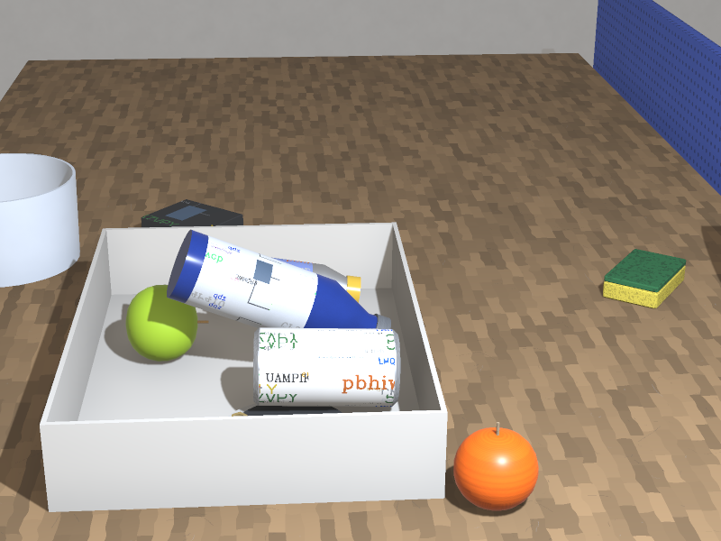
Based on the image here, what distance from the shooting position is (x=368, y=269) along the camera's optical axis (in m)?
1.335

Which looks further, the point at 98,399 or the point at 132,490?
the point at 98,399

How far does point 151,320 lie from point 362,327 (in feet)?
0.621

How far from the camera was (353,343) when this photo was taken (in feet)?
3.494

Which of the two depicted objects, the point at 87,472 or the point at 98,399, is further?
the point at 98,399

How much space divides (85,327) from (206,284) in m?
0.134

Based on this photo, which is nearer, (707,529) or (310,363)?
(707,529)

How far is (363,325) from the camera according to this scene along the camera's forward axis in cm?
113.6

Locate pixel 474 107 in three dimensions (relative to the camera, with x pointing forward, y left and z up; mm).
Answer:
(1999, -178, 254)

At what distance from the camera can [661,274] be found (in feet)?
4.349

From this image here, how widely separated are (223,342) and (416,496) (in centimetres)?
31.7

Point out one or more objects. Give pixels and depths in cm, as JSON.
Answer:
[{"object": "sponge", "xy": [643, 279], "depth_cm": 131.5}, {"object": "can", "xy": [326, 367], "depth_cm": 105.6}]

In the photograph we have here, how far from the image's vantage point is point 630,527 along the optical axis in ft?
3.112

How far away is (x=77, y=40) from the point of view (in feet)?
12.875

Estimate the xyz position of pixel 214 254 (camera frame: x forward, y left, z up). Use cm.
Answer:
(108.7, 12.4, 1.3)

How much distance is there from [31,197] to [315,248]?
11.79 inches

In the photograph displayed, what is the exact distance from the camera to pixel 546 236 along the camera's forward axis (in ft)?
4.893

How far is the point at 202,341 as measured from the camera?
1226 millimetres
